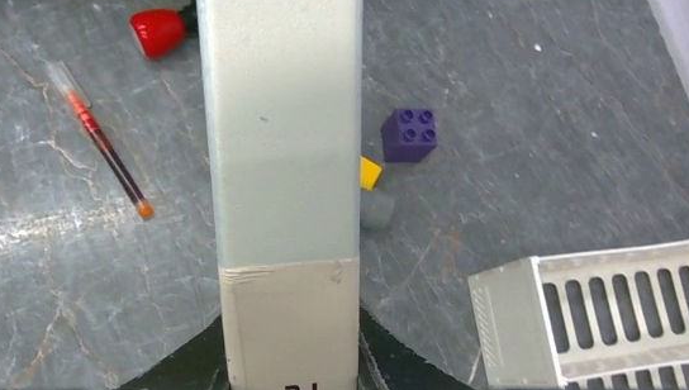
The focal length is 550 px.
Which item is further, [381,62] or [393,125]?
[381,62]

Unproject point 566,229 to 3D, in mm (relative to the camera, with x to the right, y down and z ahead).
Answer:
(194, 31, 494)

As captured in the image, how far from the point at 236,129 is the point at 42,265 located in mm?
362

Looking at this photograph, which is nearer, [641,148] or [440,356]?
[440,356]

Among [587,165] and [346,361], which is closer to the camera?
[346,361]

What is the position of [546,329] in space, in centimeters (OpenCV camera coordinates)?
(13.2, 8.9, 36.4)

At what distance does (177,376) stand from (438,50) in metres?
0.476

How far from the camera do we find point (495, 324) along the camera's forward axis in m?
0.420

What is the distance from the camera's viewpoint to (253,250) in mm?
80

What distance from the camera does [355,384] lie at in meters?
0.089

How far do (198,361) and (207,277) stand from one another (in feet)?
1.064

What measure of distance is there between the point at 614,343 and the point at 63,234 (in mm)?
450

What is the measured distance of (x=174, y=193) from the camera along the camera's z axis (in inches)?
16.23

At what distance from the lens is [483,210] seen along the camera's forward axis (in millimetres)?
478

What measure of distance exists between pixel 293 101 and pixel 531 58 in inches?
20.10

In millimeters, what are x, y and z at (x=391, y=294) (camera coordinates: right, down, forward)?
(37, 79, 434)

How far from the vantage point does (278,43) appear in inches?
2.96

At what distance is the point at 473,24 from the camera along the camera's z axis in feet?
1.754

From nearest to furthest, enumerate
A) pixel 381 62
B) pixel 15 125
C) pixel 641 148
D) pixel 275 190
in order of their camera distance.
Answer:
pixel 275 190, pixel 15 125, pixel 381 62, pixel 641 148

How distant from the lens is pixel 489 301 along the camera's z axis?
1.403 ft

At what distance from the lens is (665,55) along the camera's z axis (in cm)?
58.6

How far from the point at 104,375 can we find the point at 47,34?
26.9 cm

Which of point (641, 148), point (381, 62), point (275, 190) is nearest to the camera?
point (275, 190)
